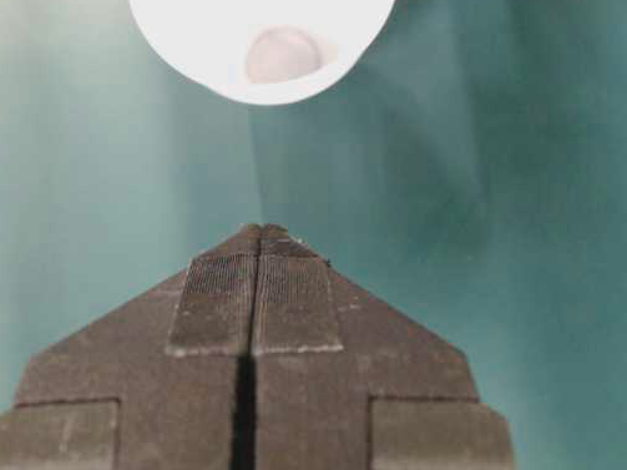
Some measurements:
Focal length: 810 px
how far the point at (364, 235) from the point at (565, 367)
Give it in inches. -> 3.2
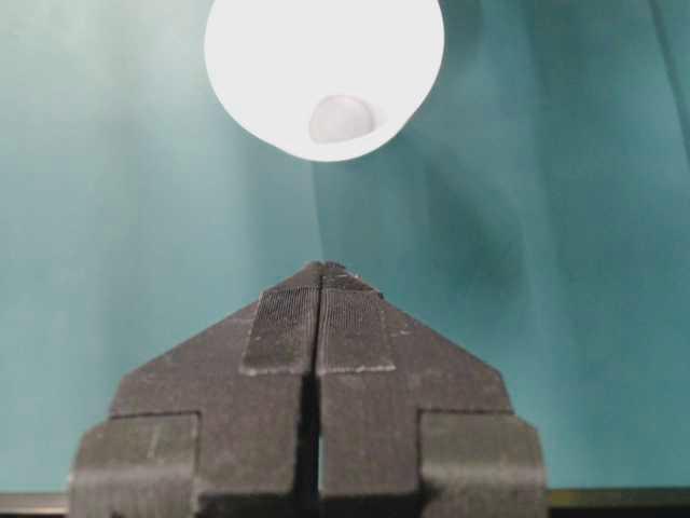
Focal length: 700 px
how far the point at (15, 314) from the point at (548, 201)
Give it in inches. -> 9.0
